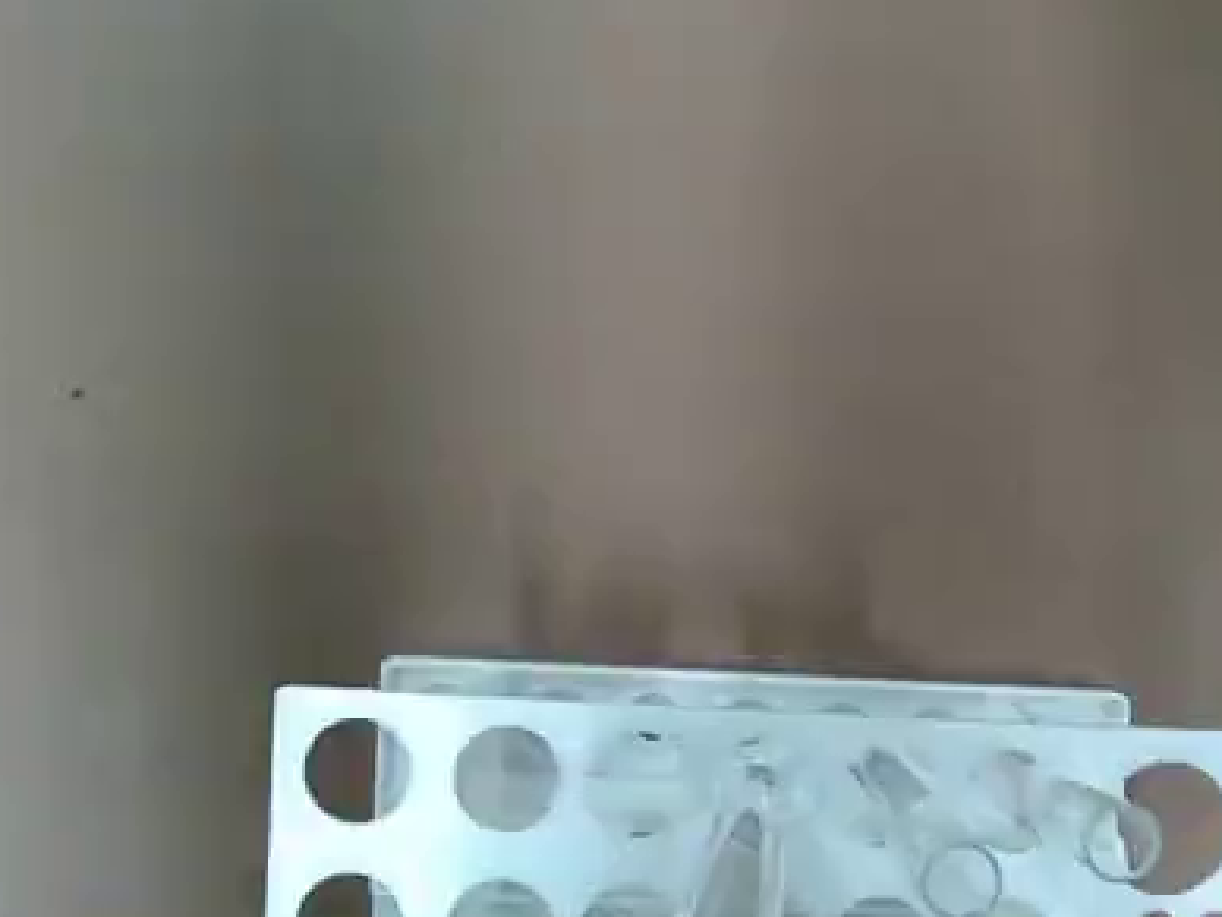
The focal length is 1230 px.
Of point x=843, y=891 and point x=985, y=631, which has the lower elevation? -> Point x=985, y=631
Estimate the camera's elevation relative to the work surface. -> 36.1 cm
